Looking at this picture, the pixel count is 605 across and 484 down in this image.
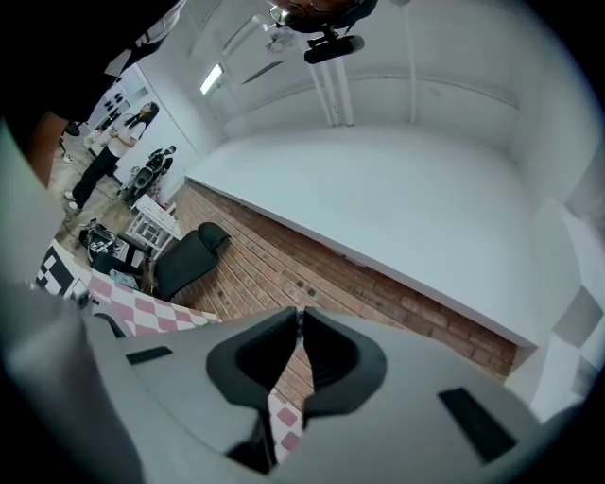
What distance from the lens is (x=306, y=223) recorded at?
27.33 inches

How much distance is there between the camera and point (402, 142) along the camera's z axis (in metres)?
0.85

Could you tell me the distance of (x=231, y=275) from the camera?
85.1 centimetres

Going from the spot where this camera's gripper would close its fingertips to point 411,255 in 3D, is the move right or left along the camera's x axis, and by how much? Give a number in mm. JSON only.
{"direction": "right", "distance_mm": 411}

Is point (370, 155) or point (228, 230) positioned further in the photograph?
point (228, 230)

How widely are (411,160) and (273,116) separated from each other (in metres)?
2.44

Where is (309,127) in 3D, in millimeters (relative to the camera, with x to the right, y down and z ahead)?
(88, -1475, 1580)

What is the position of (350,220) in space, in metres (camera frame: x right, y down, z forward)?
(0.215, -0.086, 0.624)

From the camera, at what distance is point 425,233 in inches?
18.65

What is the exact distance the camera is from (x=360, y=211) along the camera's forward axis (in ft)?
2.08

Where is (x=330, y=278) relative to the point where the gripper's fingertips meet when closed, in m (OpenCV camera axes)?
(0.137, 0.131, 0.546)

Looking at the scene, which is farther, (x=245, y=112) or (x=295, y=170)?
(x=245, y=112)

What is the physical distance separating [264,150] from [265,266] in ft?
4.80

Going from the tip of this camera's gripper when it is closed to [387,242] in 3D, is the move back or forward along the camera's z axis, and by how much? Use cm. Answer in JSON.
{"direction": "forward", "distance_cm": 40.6}

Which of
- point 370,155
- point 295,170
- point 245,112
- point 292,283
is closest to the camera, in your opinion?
point 292,283

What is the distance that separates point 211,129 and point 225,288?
4.68 meters

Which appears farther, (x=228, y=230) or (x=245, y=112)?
(x=245, y=112)

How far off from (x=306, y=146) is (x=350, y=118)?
0.64m

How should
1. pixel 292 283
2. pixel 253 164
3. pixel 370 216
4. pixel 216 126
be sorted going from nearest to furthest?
pixel 370 216
pixel 292 283
pixel 253 164
pixel 216 126

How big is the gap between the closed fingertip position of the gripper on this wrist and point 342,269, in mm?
590

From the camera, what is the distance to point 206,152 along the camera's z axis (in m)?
3.28

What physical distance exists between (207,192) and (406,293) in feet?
8.24

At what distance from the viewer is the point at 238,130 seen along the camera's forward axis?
2.90 metres

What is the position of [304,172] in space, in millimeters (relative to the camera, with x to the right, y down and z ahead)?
(14, -479, 960)

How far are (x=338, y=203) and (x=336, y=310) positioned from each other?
508 millimetres

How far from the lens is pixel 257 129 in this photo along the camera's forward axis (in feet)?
8.23

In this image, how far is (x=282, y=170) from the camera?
1.08 m
